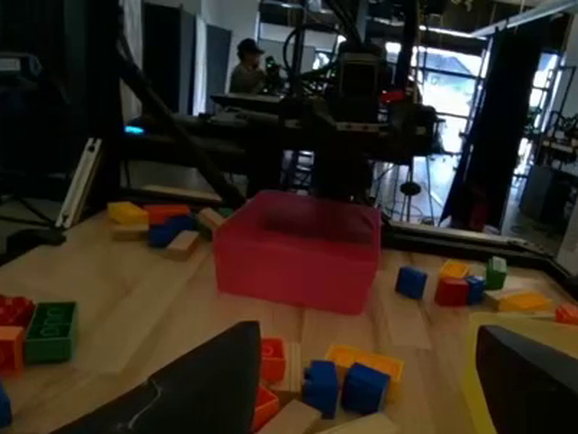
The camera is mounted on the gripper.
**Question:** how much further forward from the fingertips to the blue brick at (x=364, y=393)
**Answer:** About 19.9 cm

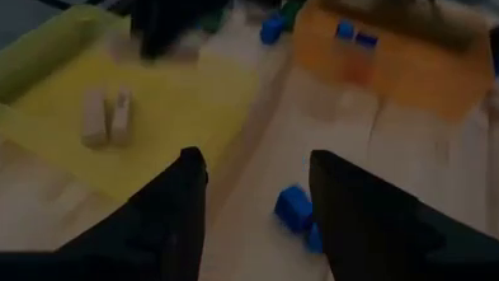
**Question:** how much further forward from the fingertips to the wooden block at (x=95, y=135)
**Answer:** About 28.7 cm

